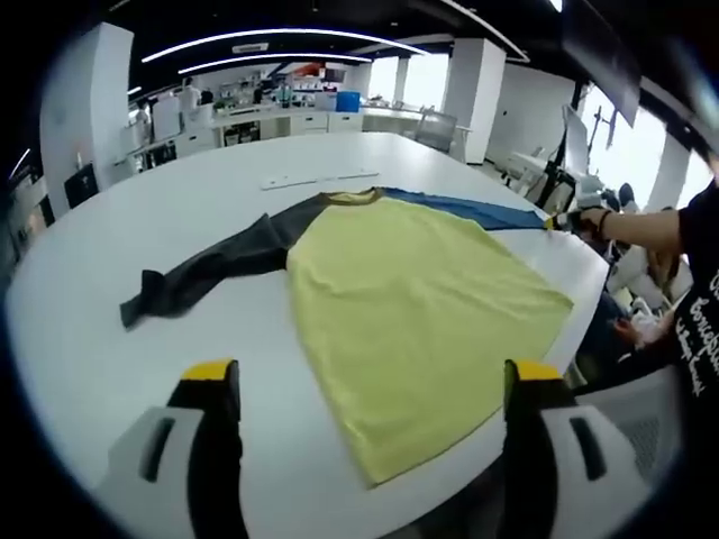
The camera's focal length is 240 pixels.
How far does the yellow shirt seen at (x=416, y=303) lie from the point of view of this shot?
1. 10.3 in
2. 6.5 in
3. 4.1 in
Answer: 1
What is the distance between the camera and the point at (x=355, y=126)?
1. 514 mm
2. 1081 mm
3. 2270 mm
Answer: 3
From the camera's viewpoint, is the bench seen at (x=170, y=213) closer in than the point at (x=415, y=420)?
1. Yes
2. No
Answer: 2
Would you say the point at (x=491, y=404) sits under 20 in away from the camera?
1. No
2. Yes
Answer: 2
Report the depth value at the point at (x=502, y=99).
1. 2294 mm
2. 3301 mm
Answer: 2
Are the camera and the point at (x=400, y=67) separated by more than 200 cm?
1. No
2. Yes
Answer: 2
